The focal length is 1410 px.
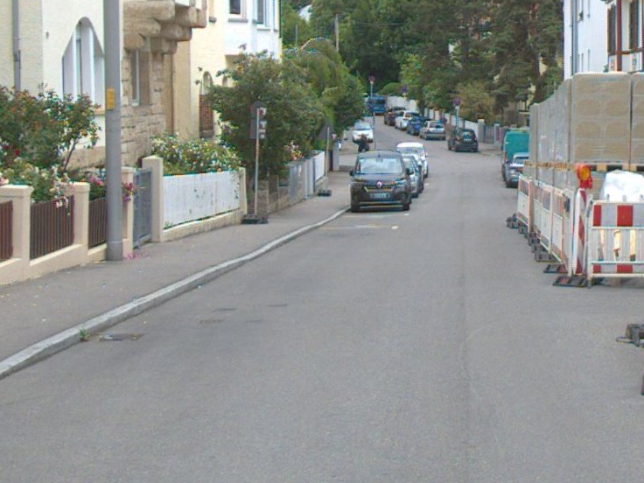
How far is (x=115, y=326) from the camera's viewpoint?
571 inches

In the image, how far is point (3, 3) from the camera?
25.8 metres

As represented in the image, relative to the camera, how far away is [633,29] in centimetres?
4849

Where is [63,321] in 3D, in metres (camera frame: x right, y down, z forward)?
(-2.52, 0.74, 14.26)

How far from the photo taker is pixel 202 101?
41055 millimetres

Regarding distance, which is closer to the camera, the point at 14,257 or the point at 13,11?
the point at 14,257

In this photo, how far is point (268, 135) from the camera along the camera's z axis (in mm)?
40118

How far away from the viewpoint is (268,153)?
4112cm

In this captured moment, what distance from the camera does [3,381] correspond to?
11.0m

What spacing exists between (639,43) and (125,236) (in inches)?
1098

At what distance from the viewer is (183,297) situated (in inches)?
707

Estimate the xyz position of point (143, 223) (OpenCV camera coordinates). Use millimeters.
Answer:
(-3080, -313, 25094)

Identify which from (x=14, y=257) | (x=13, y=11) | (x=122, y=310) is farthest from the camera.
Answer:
(x=13, y=11)

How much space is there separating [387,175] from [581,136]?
22814 millimetres

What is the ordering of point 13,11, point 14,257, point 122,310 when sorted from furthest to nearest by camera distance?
point 13,11, point 14,257, point 122,310

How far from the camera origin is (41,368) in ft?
38.4

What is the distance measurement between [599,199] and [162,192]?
893cm

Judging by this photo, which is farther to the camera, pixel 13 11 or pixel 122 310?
pixel 13 11

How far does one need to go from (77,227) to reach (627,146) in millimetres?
7957

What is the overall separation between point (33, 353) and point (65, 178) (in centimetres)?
1155

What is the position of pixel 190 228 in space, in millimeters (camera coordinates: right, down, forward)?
(-2597, -258, 28513)

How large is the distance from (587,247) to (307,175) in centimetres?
3202
